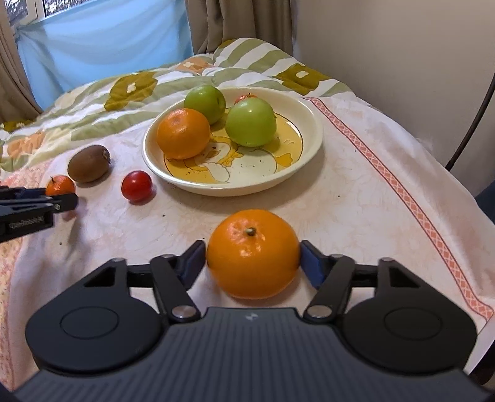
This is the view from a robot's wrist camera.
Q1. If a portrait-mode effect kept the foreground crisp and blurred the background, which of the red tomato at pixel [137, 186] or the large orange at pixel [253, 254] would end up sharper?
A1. the large orange

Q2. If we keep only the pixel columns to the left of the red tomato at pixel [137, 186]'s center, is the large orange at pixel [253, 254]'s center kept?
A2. no

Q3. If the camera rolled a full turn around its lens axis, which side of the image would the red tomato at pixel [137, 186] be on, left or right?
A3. left

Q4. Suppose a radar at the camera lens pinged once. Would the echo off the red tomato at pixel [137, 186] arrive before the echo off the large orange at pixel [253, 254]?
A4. no

